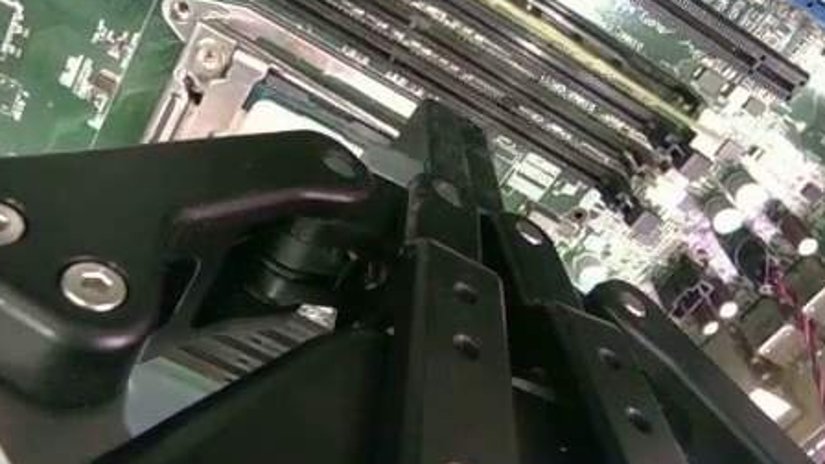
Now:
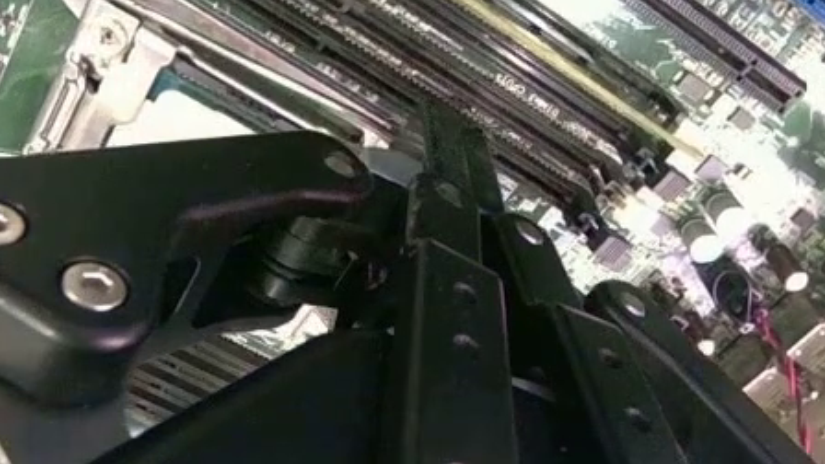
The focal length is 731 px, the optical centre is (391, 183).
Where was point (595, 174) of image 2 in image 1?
[629, 158]
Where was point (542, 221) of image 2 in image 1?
[581, 204]
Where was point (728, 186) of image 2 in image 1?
[744, 166]
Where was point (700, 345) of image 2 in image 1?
[722, 309]
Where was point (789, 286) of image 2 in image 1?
[801, 251]
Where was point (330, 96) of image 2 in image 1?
[397, 100]
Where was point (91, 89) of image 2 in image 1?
[193, 101]
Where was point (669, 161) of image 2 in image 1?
[693, 145]
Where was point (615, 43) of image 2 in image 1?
[643, 45]
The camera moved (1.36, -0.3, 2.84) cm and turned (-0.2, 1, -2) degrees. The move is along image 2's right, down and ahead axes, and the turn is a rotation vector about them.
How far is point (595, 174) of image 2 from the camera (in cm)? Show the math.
Match in image 1: (629, 158)
Lens distortion: small
With the camera's turn undone = (629, 158) rotated by (0.2, -1, 2) degrees = (616, 164)
Parallax in x = 616 - 595 = 21 px
Pixels from centre = 616 - 391 = 225 px
Depth = (focal length · move right - pixels from centre · move ahead) / parallax = (731 · 1.36 - 225 · 2.84) / 21 = (994.16 - 639) / 21 = 355.16 / 21 = 16.9 cm
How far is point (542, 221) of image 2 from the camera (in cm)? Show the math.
Match in image 1: (581, 204)
Lens distortion: small
With the camera's turn undone = (581, 204) rotated by (0.2, -1, 2) degrees = (567, 208)
Parallax in x = 567 - 542 = 25 px
Pixels from centre = 567 - 391 = 176 px
Depth = (focal length · move right - pixels from centre · move ahead) / parallax = (731 · 1.36 - 176 · 2.84) / 25 = (994.16 - 499.84) / 25 = 494.32 / 25 = 19.8 cm
